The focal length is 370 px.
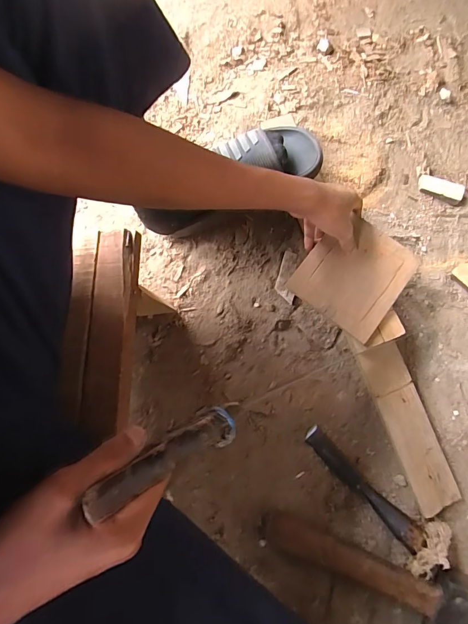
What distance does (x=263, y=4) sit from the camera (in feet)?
2.240

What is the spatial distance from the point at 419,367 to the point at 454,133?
40.9 cm

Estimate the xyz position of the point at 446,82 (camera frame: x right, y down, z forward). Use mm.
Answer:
(390, -419, 590)

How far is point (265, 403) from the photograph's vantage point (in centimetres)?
53.4

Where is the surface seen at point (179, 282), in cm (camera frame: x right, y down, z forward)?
(-7.8, -4.9, 58.1)

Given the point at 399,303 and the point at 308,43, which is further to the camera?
the point at 308,43

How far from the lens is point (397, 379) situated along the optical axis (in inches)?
19.54

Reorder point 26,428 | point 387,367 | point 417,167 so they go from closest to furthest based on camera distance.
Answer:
point 26,428, point 387,367, point 417,167

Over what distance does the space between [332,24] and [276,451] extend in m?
0.775

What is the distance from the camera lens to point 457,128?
57.5cm

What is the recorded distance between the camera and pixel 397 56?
623mm

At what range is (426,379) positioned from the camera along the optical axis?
526mm

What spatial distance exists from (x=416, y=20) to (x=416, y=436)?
0.759 metres

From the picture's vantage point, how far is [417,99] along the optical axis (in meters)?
0.594

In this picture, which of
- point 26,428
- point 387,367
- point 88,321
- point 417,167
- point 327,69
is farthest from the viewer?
point 327,69

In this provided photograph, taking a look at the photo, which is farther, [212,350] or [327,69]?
[327,69]

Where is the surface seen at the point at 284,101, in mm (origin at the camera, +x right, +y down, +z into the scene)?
(92, -379, 617)

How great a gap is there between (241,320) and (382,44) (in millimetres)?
601

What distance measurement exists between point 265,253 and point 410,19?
1.874ft

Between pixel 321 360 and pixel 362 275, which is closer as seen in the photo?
pixel 362 275

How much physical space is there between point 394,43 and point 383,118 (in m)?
0.181

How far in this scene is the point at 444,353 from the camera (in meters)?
0.522

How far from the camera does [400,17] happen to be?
63.6 centimetres
